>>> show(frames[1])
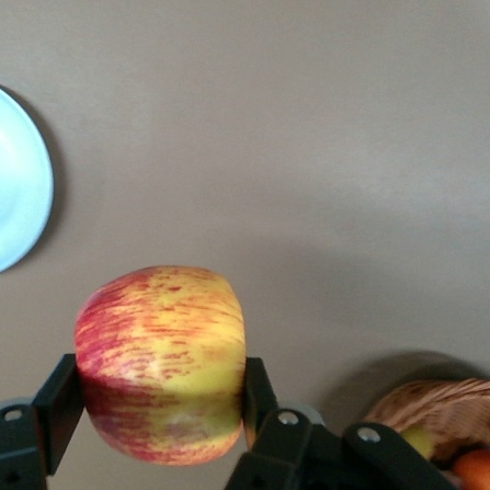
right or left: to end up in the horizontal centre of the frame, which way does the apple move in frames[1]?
right
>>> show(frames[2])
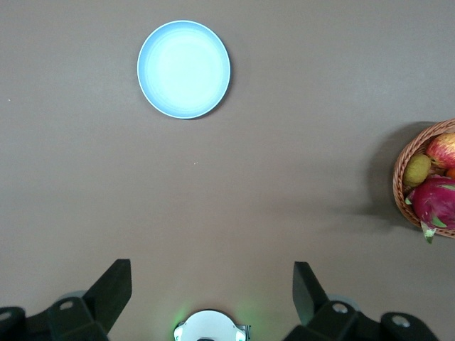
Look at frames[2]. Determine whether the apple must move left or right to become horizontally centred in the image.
left
